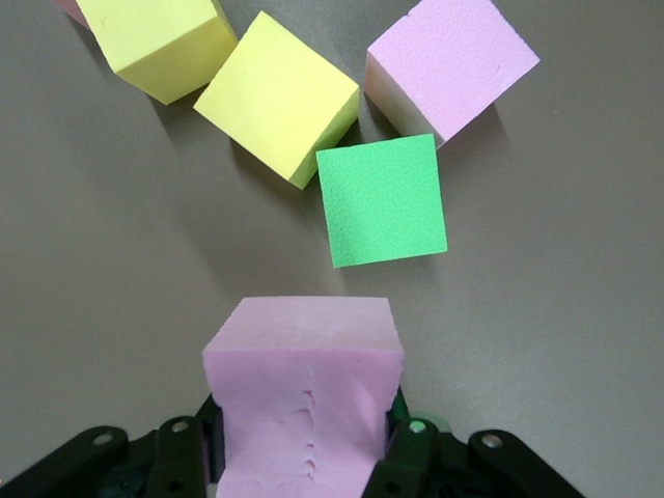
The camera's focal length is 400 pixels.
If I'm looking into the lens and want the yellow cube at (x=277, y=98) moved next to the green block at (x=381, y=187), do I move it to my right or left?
left
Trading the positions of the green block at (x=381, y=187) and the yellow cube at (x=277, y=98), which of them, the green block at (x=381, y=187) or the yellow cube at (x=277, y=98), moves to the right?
the yellow cube
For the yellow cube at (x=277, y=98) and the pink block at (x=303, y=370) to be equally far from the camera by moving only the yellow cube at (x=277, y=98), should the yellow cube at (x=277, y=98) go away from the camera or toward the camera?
toward the camera
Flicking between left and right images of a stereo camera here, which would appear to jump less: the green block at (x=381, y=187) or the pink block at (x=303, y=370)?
the green block
